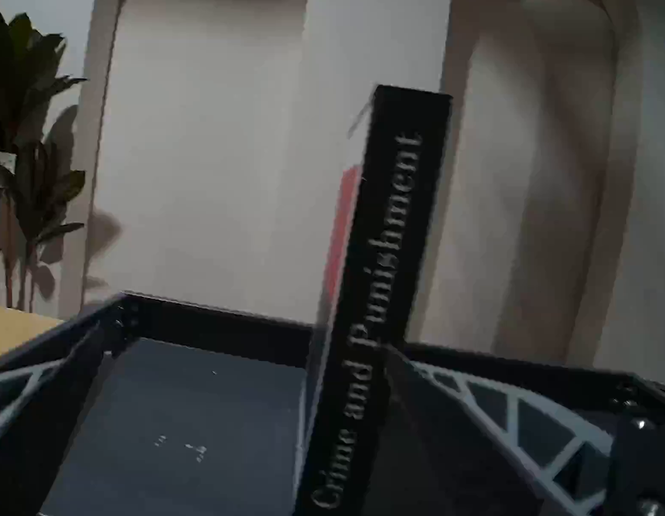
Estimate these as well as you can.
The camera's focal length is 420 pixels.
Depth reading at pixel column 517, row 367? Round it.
I'd say 0.5m.

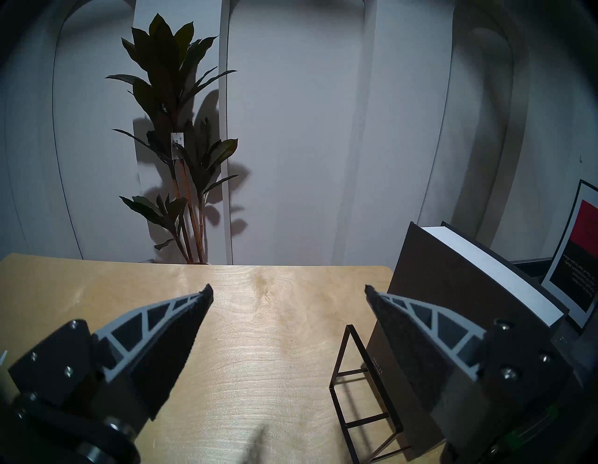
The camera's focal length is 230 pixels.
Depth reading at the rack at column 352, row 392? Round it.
I'd say 0.3m.

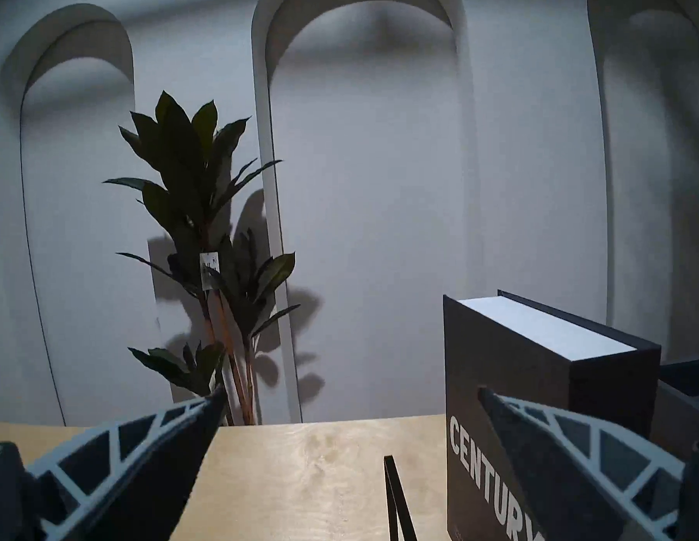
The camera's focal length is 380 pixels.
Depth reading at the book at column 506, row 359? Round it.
I'd say 0.2m.

